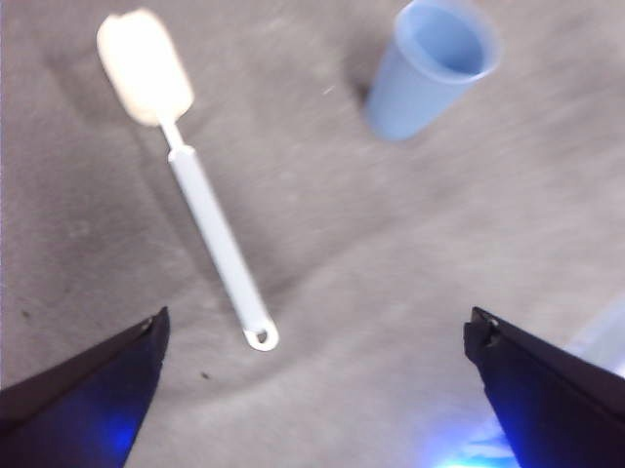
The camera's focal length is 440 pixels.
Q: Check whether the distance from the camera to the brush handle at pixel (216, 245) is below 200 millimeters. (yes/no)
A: no
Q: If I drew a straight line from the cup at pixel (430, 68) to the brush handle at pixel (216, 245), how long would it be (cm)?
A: 21 centimeters
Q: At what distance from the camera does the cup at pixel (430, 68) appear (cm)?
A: 34 centimeters
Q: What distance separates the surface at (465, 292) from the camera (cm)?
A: 39 centimeters
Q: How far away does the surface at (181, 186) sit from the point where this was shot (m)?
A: 0.34 meters
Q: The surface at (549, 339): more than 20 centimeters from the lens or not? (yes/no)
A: yes
